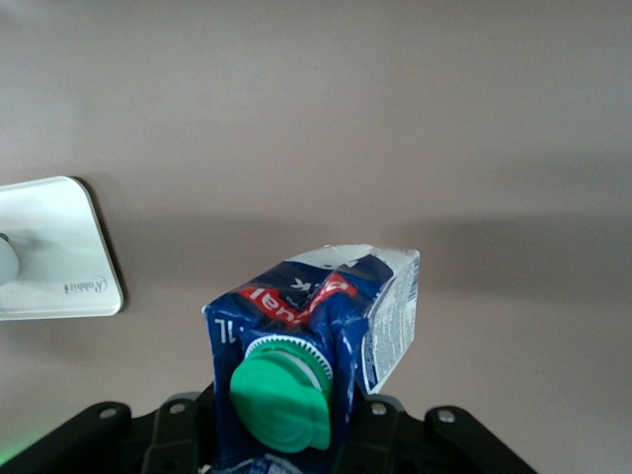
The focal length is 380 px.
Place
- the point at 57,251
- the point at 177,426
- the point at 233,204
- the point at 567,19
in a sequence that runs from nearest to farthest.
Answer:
the point at 177,426
the point at 567,19
the point at 233,204
the point at 57,251

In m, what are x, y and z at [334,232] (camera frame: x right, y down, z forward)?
(0.020, -0.007, 0.479)

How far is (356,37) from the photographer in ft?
1.334

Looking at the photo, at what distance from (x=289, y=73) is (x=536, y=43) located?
255 millimetres

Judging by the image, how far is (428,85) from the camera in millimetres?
405

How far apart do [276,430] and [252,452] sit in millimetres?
16

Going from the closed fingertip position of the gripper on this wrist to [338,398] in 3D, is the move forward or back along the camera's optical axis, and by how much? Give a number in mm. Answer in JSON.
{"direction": "back", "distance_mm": 48}

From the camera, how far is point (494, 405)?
1.640ft

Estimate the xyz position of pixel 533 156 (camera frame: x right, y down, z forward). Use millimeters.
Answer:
(228, -87, 401)

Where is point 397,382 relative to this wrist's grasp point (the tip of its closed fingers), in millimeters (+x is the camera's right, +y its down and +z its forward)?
(119, 139, 360)

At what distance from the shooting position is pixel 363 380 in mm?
137

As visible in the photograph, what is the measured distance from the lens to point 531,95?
38.5cm

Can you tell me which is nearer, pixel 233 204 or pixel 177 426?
pixel 177 426

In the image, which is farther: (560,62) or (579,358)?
(579,358)

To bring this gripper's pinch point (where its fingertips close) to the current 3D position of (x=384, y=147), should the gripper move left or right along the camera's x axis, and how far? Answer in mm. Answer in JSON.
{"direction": "right", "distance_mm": 86}

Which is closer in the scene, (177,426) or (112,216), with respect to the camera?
(177,426)

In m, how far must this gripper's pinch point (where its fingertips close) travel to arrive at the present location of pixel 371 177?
0.321

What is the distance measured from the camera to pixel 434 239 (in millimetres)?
452

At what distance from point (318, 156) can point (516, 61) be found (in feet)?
0.746

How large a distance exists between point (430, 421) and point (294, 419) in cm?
4.0

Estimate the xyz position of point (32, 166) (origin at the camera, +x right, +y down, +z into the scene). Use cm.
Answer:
(-42.2, -10.6, 55.8)

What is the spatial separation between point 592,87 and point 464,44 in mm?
130

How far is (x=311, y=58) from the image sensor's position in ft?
1.390

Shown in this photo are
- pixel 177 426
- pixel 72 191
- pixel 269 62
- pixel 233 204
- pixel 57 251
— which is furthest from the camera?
pixel 57 251

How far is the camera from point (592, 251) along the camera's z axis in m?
0.416

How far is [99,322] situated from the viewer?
0.622 m

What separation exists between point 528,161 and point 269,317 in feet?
1.252
